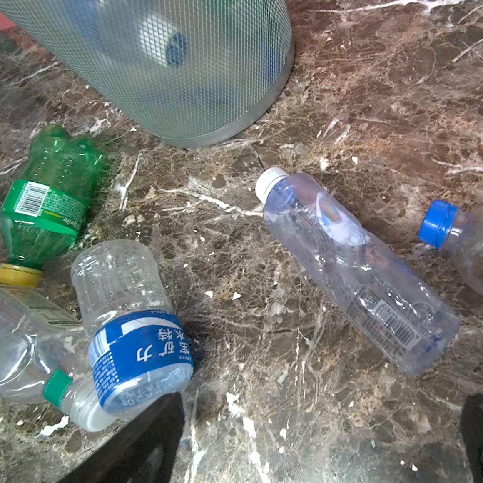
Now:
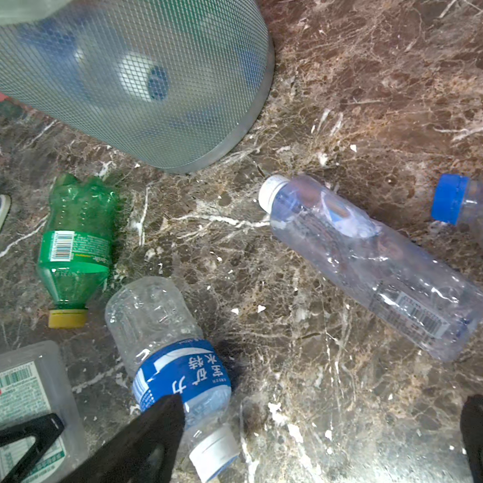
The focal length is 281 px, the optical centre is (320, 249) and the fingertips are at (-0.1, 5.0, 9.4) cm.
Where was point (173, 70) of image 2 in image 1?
[195, 42]
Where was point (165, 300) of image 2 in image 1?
[141, 267]
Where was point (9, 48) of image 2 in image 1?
out of view
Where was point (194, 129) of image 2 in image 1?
[202, 106]
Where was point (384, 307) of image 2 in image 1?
[362, 311]
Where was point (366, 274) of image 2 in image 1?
[350, 278]
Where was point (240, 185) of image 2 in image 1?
[238, 171]
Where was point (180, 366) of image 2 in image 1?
[148, 334]
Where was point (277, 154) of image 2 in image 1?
[280, 149]
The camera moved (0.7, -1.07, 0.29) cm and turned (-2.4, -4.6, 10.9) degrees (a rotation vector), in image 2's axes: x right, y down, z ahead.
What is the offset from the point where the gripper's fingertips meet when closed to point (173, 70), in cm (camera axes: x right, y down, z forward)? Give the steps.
Match in image 1: (195, 42)
Lens distortion: small, but non-square pixels can throw off triangulation
Depth ≈ 22.3 cm
Right of the camera ≈ -11.8 cm
Down from the camera ≈ -13.4 cm
Offset = (right, down, depth) - fingertips = (-11.8, -13.4, 22.3) - (-0.1, 5.0, 9.4) = (-11.7, -18.4, 12.9) cm
Is that point where the fingertips would close? no
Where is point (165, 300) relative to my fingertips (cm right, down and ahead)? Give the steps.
Match in image 1: (141, 267)
Lens distortion: small, but non-square pixels can throw off triangulation
Depth ≈ 24.9 cm
Right of the camera ≈ -13.8 cm
Down from the camera ≈ 4.2 cm
Offset = (right, down, depth) - fingertips = (-13.8, 4.2, 24.9) - (-0.1, 5.0, 9.4) = (-13.7, -0.8, 15.5) cm
Is that point where the fingertips would close? no
